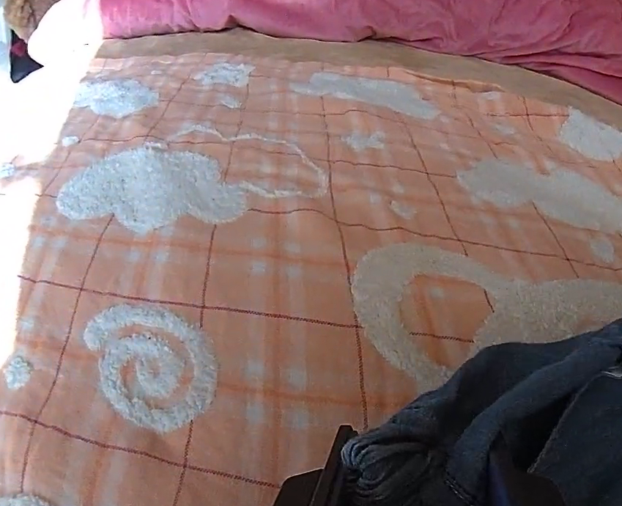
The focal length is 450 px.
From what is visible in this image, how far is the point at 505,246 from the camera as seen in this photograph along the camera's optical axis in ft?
0.893

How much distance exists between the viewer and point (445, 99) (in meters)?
0.453

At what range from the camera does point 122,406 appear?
183mm

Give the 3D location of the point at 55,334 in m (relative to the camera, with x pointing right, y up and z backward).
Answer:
(-0.138, -0.035, -0.209)

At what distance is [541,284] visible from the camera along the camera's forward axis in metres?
0.248

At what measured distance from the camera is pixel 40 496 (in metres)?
0.144

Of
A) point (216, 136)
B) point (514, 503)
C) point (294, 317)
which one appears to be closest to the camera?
point (514, 503)

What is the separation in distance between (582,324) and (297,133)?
10.25 inches

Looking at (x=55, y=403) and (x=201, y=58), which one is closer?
(x=55, y=403)

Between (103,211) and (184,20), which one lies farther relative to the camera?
(184,20)

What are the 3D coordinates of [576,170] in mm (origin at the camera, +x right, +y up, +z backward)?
(237, 86, -362)

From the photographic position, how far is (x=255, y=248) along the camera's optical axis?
25.6 cm

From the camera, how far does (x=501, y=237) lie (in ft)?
0.916

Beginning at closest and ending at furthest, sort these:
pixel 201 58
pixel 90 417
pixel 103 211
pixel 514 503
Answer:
pixel 514 503
pixel 90 417
pixel 103 211
pixel 201 58

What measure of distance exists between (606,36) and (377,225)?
634mm

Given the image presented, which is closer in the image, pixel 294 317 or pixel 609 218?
pixel 294 317

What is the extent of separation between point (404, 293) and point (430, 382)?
0.055 metres

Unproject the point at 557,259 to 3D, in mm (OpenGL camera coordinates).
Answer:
(160, 0, -267)

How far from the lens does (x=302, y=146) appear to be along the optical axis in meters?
0.350

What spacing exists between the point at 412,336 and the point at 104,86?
44.1 cm

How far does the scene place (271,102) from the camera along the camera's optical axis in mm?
414

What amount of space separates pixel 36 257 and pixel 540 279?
315mm

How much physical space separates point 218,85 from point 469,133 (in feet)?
0.845
